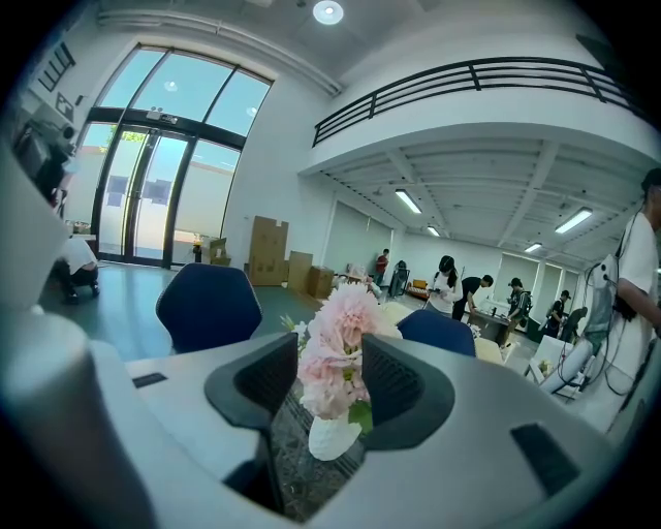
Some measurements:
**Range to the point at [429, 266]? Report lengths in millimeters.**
about 5302 mm

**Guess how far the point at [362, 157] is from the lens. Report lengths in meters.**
about 2.439 m

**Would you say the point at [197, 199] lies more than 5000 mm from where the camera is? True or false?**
false

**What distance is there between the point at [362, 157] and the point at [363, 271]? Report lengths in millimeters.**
about 2467 mm

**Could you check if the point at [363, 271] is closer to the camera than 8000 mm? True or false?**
true

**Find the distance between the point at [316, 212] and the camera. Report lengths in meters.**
about 3.578 m

